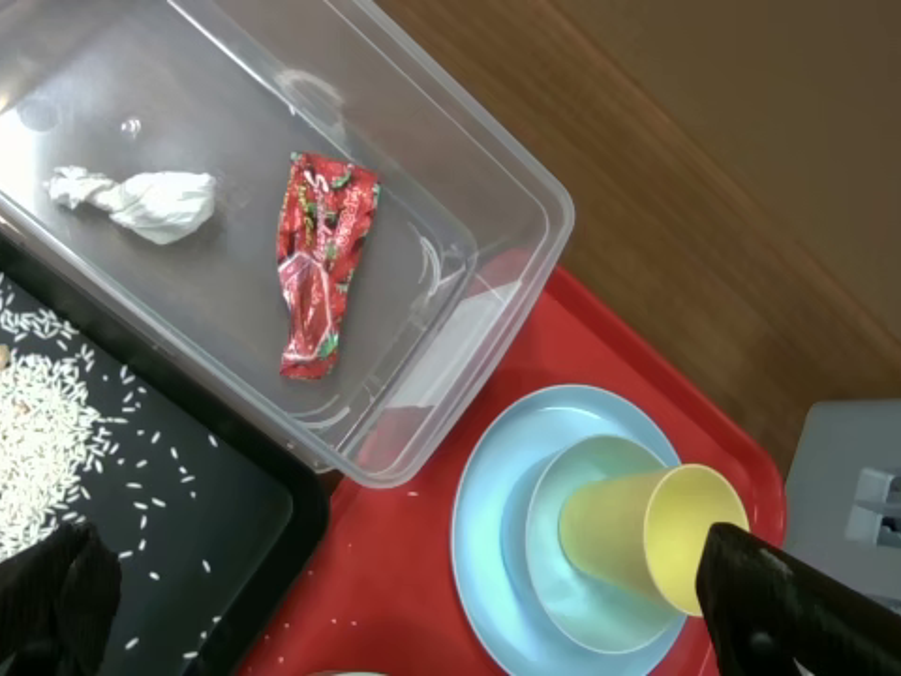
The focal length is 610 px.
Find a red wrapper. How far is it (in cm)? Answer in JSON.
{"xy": [329, 203], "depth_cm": 35.8}
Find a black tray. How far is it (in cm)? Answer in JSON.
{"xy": [250, 524], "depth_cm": 31.9}
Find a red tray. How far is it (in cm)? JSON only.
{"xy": [372, 618], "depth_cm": 33.3}
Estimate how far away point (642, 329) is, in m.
0.457
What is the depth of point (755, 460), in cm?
45.5
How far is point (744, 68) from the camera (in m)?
0.532
